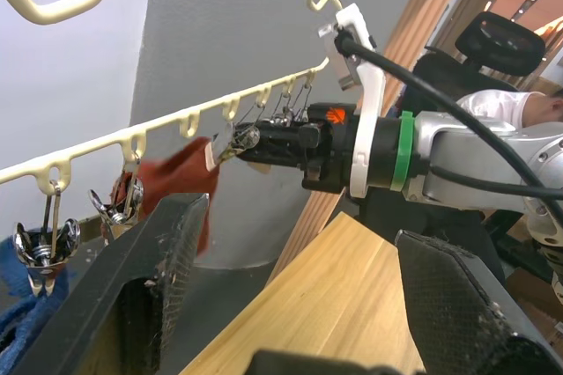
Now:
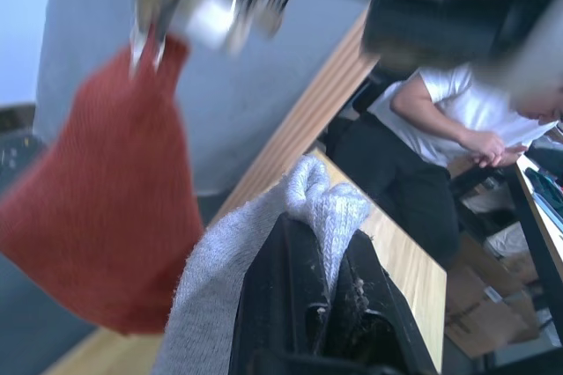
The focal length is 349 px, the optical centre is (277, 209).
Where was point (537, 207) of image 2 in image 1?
out of view
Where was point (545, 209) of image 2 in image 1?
out of view
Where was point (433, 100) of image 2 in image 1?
hidden
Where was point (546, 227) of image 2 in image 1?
out of view
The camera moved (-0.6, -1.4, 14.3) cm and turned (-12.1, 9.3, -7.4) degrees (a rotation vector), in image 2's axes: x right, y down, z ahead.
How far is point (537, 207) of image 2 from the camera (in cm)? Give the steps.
In image 1: out of view, so can't triangulate
Depth by eye ≈ 95.5 cm
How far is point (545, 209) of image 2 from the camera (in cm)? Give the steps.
In image 1: out of view, so can't triangulate
Depth by eye ≈ 97.1 cm
